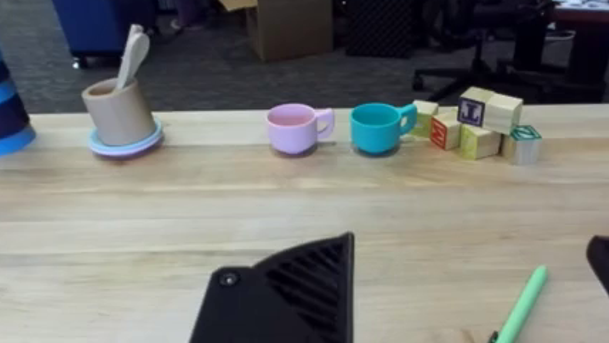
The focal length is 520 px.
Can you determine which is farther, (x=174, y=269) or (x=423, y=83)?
(x=423, y=83)

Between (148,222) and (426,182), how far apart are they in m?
0.269

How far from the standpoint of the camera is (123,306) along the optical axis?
0.403m

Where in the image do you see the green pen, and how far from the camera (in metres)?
[514,322], 0.346 metres

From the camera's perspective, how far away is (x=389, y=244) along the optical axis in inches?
17.30

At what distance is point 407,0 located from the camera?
2.957 meters

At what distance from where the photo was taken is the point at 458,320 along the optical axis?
36.2 cm

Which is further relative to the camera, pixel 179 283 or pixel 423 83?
pixel 423 83

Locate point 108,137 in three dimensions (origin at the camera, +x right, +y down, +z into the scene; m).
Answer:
(-0.210, -0.036, 0.589)

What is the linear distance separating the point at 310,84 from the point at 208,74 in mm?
637

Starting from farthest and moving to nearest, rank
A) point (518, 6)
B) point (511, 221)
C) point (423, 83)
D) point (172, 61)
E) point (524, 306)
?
1. point (172, 61)
2. point (423, 83)
3. point (518, 6)
4. point (511, 221)
5. point (524, 306)

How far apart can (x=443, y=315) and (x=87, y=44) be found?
10.762 ft

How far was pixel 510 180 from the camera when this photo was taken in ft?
1.663

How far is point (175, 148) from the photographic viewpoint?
60.5cm

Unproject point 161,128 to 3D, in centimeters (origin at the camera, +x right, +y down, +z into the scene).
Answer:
(-16.3, -4.8, 61.9)

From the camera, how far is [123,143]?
1.937ft

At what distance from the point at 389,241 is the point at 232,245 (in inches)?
5.35

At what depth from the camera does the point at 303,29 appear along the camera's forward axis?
3.224 meters
